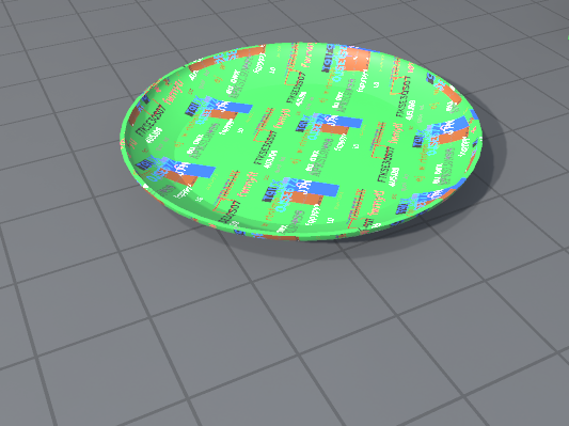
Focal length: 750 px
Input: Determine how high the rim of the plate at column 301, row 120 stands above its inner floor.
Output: 1.2 cm.
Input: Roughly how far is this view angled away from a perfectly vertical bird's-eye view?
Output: 51°.
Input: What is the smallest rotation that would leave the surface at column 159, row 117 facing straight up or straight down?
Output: 26°.
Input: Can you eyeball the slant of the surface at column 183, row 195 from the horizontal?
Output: 22°.
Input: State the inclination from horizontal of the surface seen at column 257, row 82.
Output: 18°.
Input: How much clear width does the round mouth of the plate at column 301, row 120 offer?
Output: 14.9 cm.
